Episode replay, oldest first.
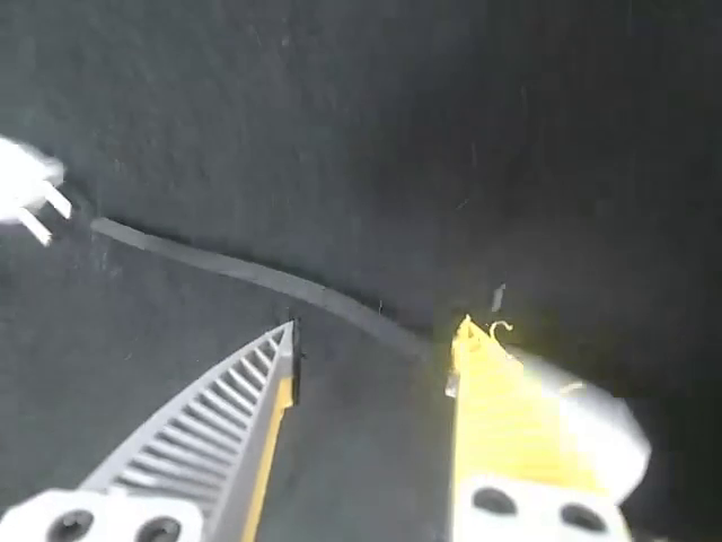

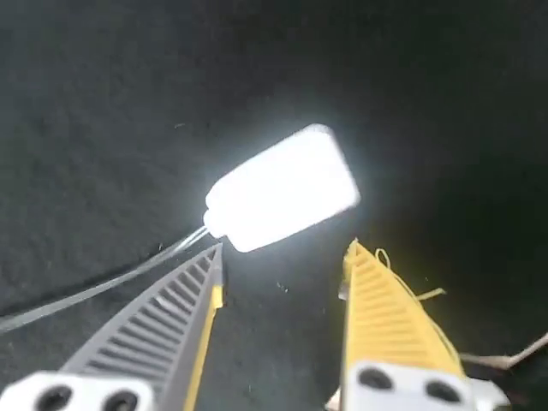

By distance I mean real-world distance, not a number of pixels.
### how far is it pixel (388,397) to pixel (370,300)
It's about 3.1 cm.

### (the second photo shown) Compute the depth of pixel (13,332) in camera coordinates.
I'd estimate 19.2 cm.

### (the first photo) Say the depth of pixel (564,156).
That's 16.0 cm.

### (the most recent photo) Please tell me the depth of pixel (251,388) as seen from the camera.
Somewhere near 19.2 cm.

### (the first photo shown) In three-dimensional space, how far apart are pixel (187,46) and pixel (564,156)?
Approximately 12.5 cm.

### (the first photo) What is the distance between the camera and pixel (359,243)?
17.2 cm or so.

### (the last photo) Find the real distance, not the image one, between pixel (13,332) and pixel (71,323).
They're about 3.2 cm apart.

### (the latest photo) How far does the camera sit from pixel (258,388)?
Approximately 19.1 cm.

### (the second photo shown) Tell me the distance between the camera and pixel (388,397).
Around 6.8 cm.

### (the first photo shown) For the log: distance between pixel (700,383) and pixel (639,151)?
Close to 7.8 cm.

